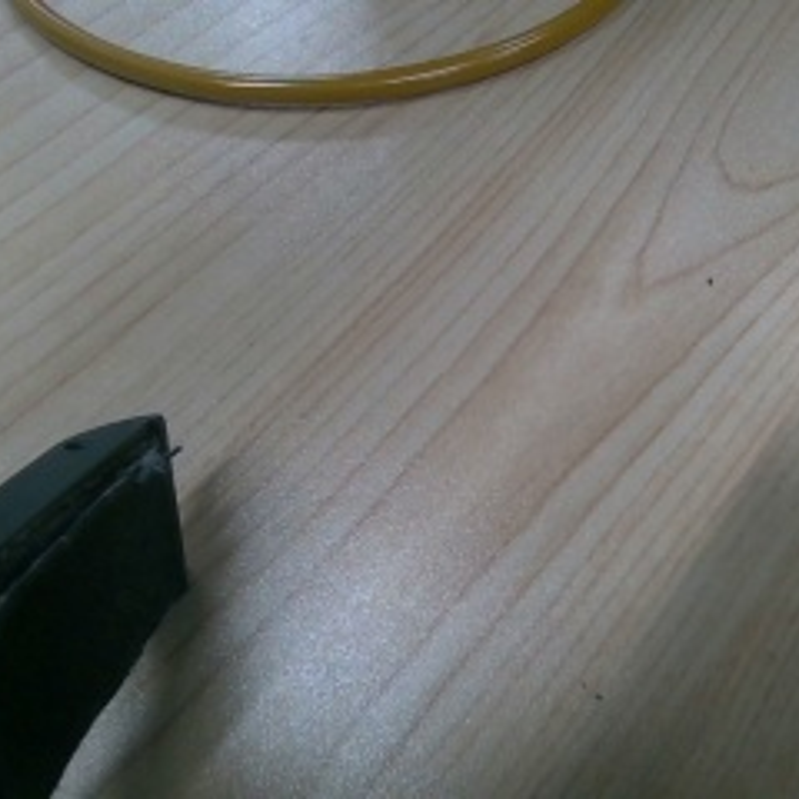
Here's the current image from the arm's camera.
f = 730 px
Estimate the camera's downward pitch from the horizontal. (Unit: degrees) 64
